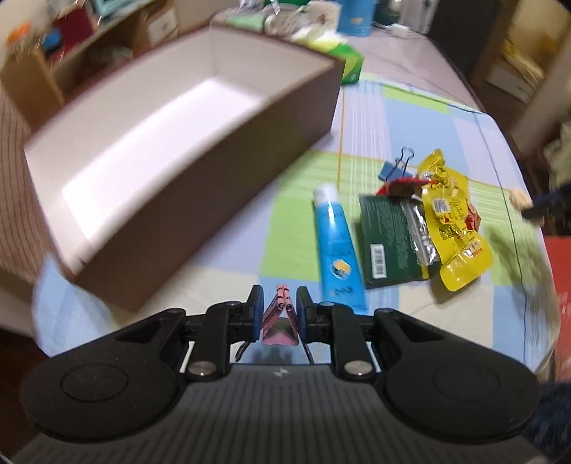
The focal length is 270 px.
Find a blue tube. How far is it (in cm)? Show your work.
Position in the image: (342, 282)
Edges: (319, 254), (353, 248)
Size in pixels = sqrt((353 - 319)**2 + (254 - 248)**2) = 35 px
Real size ~ 3.5 cm
Distance = focal length * real size / size in pixels = 270 * 3.5 / 35 = 27.0 cm
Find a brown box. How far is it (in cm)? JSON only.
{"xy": [149, 161], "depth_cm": 32.4}
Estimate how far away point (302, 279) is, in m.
0.257
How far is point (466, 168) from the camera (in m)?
0.343
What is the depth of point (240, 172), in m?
0.239
